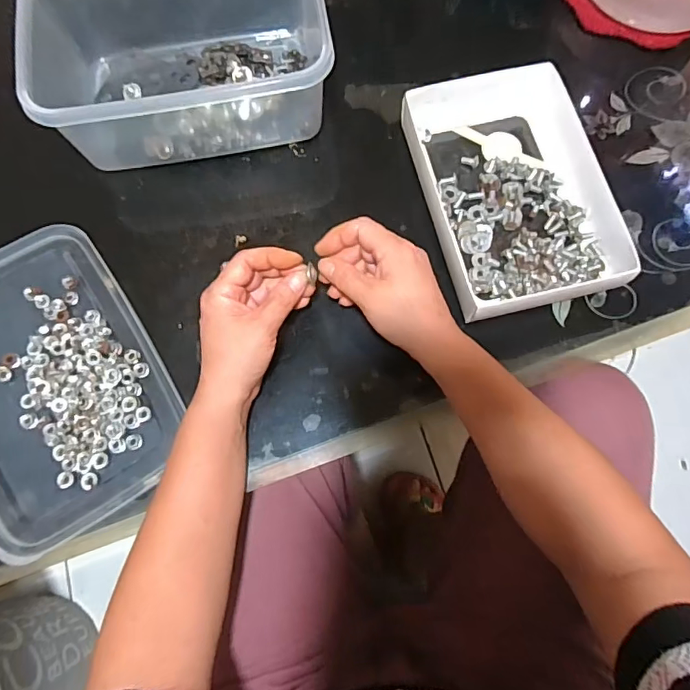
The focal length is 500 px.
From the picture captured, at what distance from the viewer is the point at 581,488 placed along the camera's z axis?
33.3cm

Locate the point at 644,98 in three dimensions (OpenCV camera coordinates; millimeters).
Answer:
(285, -234, 479)

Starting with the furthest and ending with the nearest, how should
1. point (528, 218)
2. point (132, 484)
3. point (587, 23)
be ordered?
point (587, 23), point (528, 218), point (132, 484)

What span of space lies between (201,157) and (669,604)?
0.486m

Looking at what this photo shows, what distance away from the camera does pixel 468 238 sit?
43.5 centimetres

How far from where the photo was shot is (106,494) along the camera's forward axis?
0.386 meters

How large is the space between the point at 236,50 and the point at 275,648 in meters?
0.530

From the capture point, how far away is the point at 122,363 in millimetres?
405

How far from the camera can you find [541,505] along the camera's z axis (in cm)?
34.5

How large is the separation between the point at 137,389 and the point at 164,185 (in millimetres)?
193

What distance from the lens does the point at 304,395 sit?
16.10 inches

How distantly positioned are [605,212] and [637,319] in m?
0.092

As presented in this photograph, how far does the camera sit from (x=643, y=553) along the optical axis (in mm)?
314

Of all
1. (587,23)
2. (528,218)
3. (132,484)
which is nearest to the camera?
(132,484)

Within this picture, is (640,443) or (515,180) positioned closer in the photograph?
(640,443)

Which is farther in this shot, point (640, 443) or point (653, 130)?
point (653, 130)

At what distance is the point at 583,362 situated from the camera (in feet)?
1.353

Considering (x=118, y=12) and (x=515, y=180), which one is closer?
(x=515, y=180)

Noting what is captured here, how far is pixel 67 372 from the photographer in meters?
0.402

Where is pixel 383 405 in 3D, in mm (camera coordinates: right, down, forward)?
(31, 48, 403)

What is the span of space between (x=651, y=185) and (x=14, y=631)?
83.9 centimetres

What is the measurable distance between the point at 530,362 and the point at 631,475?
0.389 ft

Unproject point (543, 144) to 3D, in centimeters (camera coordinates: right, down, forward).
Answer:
(17.9, -18.1, 45.4)
